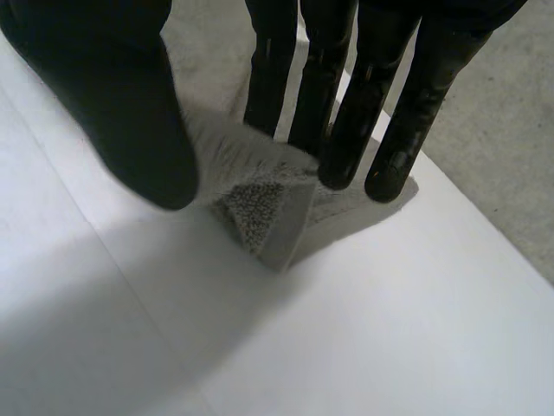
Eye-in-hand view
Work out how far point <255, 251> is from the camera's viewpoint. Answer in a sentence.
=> Its depth is about 0.221 m.
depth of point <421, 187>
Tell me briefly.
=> Looks like 0.456 m.
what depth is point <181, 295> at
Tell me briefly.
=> Close to 0.180 m.
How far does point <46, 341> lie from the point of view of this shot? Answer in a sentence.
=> I'd say 0.140 m.
